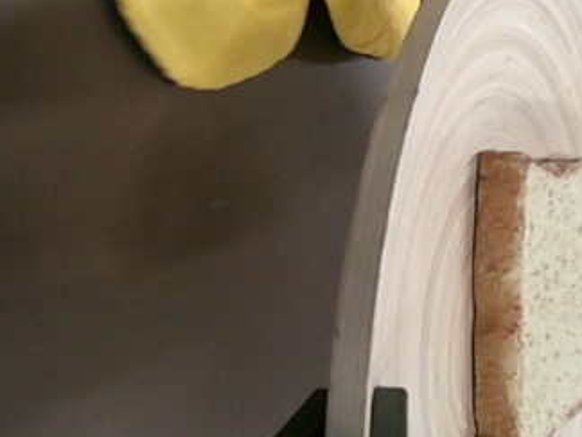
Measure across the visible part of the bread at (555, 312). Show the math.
Physical size ~ 10.9 cm
Endpoints: (555, 159), (555, 436)
Apparent size = 436 - 159 = 277 px
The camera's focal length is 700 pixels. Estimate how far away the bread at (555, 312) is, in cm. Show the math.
Distance = focal length * physical size / apparent size = 700 * 10.9 / 277 = 27.5 cm
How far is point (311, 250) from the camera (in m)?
0.32
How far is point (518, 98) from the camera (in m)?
0.26
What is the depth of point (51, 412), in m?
0.21
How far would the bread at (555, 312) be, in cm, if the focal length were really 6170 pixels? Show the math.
Distance = focal length * physical size / apparent size = 6170 * 10.9 / 277 = 242.8 cm
